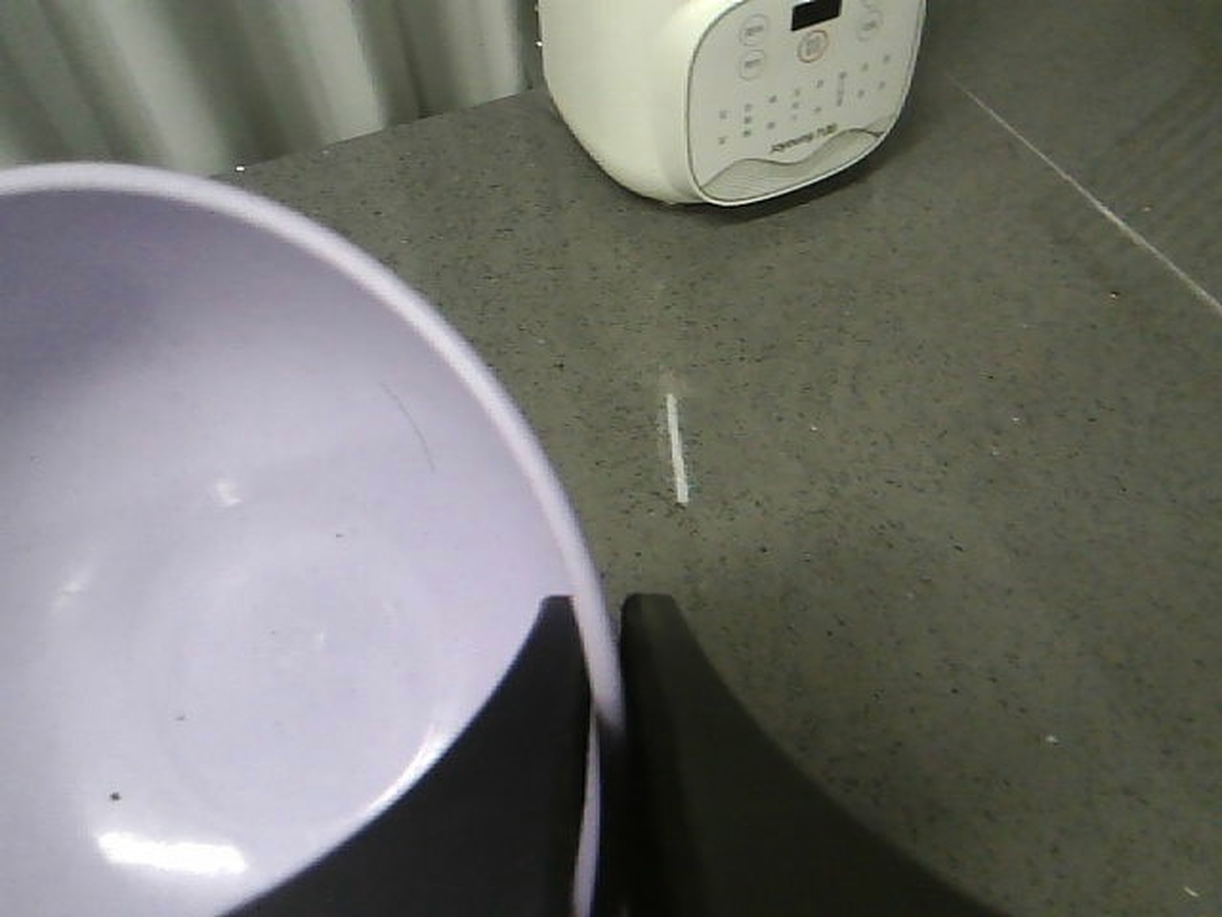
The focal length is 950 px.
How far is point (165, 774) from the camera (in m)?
0.165
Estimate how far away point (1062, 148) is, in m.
0.624
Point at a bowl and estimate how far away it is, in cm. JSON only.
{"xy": [230, 574], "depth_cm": 16.7}
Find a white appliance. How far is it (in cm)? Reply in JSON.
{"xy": [736, 96], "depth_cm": 51.8}
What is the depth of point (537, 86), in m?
0.722
